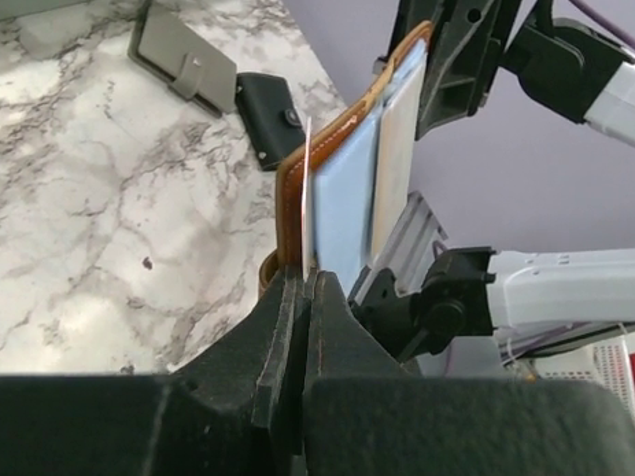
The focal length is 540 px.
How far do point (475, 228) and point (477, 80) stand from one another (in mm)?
508

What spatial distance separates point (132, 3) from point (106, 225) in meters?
0.233

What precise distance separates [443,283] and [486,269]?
4.3cm

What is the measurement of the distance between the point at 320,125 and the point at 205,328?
34.8 cm

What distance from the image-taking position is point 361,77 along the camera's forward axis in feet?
2.526

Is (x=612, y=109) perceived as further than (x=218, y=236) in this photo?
No

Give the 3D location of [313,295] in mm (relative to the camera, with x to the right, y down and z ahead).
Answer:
(-1, 13, 121)

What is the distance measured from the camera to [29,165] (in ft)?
1.151

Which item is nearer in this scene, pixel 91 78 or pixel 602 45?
pixel 602 45

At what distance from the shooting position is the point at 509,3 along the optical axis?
324 mm

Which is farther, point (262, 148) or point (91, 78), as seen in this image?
point (262, 148)

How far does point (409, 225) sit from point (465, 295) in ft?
0.951

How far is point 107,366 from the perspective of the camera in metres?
0.343

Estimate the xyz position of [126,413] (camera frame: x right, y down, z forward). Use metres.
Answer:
(-0.011, 0.011, 0.033)

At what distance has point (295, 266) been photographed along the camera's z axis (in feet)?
0.473

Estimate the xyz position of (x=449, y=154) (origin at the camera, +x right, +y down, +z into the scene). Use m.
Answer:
(0.193, -0.123, 0.779)

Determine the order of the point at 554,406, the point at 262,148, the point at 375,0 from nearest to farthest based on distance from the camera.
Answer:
the point at 554,406, the point at 262,148, the point at 375,0

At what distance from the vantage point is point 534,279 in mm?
465

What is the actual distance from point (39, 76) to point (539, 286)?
429mm

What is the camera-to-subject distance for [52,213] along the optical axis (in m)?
0.352

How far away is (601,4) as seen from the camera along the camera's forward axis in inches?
23.74

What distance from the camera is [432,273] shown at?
52.1 centimetres

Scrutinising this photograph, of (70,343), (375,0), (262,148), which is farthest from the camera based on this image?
(375,0)
